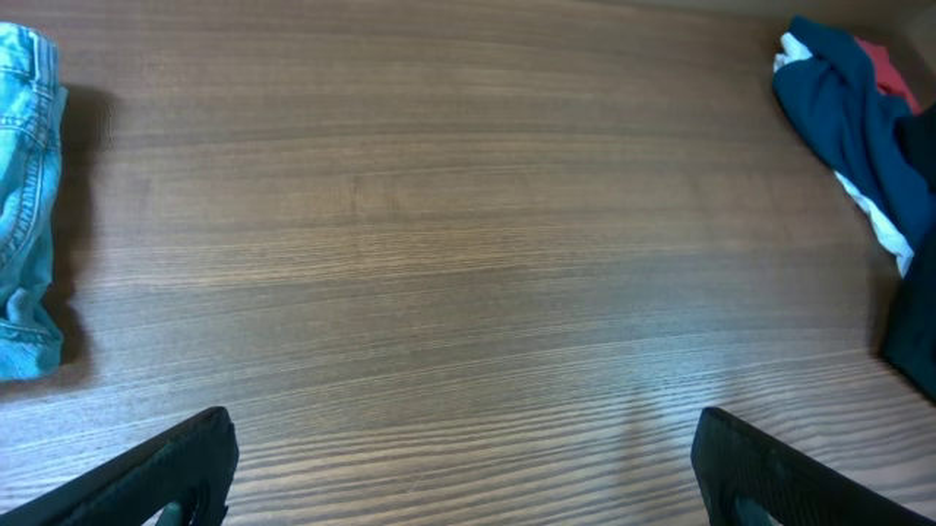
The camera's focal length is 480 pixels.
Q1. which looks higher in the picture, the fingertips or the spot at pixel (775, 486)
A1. The fingertips.

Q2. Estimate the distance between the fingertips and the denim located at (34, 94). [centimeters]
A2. About 42.2cm.

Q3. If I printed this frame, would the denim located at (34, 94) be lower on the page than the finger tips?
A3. No.

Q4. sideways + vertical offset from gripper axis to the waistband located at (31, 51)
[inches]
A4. 12.6in to the left, then 2.4in up.

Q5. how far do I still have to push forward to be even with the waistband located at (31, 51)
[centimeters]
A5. About 30.5cm.

